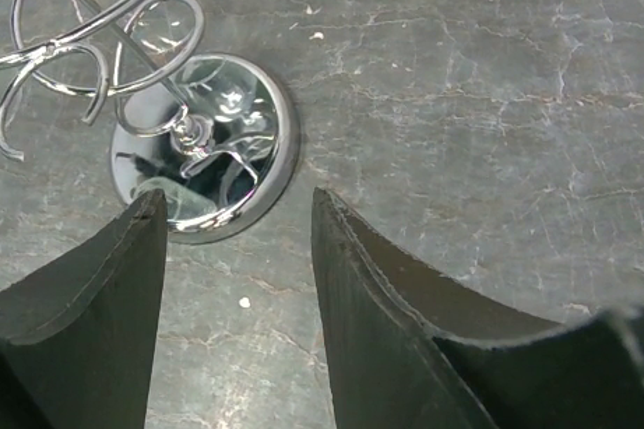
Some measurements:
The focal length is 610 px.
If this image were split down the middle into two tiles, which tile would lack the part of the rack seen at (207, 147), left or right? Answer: right
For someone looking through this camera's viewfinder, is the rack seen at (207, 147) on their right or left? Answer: left
